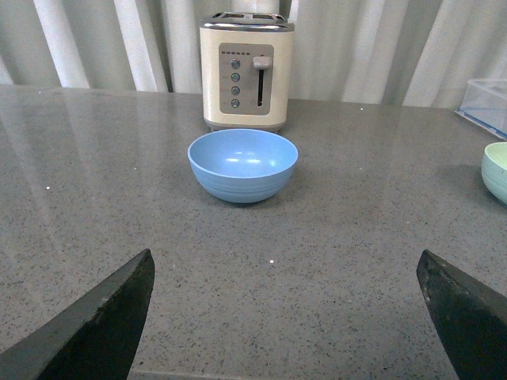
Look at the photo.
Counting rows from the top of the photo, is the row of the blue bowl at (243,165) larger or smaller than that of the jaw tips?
Smaller
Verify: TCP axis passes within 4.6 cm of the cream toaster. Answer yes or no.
Yes
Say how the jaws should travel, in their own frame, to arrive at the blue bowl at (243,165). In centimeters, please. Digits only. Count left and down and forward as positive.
(+2.2, +11.6, +32.5)
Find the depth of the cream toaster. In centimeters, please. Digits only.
49.5
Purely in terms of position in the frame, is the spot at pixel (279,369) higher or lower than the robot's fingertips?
Lower
